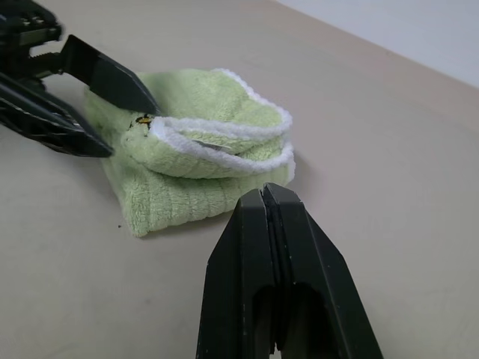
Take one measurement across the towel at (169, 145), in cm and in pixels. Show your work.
Real size ≈ 13.4 cm
Opposite edges: (103, 165), (287, 112)
Size in pixels = √((287 - 103)² + (165 - 112)²) = 191 px
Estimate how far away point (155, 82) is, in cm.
23.5
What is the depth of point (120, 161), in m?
0.191
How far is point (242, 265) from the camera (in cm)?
6.0
